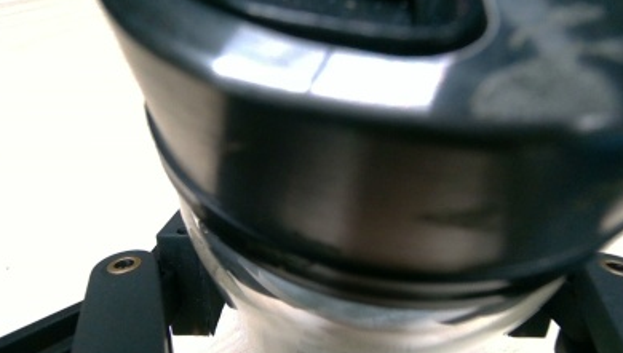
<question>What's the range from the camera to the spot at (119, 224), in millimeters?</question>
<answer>About 197 mm</answer>
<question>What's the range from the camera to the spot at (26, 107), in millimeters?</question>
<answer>About 264 mm</answer>
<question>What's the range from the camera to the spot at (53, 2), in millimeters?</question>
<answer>About 377 mm</answer>
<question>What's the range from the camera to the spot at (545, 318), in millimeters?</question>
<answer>About 75 mm</answer>
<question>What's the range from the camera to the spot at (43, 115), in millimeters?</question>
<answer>About 258 mm</answer>
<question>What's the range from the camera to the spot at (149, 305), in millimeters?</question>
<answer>About 60 mm</answer>
